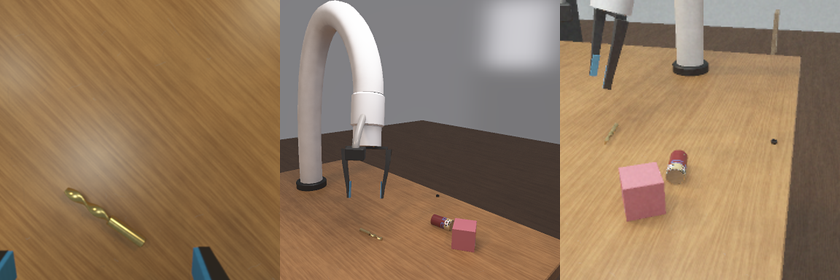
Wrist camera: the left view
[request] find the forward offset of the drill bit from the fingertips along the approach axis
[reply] Approximately 8.1 cm
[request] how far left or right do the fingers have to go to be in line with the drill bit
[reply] Left 0.9 cm
